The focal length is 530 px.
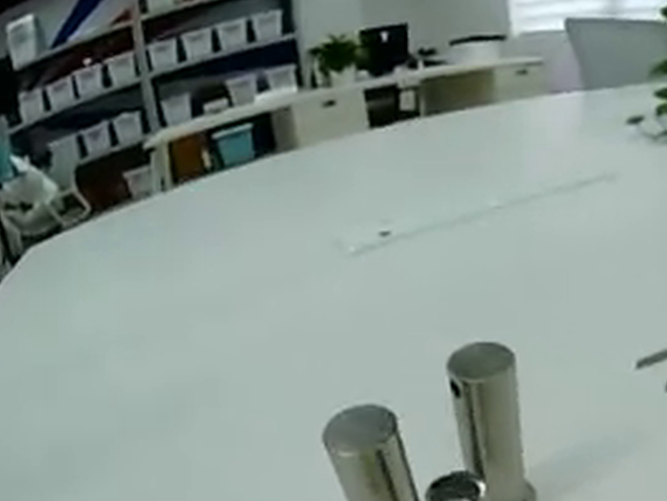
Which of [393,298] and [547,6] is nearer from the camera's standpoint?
[393,298]

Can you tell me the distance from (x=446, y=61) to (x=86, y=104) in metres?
3.37

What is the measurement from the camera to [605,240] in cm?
34.5

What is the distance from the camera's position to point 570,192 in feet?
1.50

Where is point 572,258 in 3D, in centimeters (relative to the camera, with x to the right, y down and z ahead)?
(15.8, 0.3, 33.1)

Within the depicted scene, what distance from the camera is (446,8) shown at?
4.96m

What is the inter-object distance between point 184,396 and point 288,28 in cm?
527.2

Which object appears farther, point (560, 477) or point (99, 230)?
point (99, 230)

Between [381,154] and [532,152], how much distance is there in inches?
9.13

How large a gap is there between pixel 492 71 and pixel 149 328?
3.04 metres

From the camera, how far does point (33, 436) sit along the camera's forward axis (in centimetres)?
28.7

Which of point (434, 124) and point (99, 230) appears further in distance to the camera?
point (434, 124)

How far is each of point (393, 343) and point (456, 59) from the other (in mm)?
3707

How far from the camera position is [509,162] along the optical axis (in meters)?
0.60

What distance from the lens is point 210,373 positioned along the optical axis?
0.994 ft

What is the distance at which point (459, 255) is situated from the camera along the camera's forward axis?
37.6cm

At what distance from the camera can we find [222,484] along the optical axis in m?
0.21

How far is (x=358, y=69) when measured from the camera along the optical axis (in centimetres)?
336.5

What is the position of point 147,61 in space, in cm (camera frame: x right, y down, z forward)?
(-185.5, -179.8, 468.3)

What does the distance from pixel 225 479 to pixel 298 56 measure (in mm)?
5214

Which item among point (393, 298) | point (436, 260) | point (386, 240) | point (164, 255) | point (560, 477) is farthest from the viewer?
point (164, 255)

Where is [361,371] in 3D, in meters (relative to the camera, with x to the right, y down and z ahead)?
(0.013, 0.061, 0.267)

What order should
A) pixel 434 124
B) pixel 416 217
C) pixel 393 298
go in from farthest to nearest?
pixel 434 124, pixel 416 217, pixel 393 298
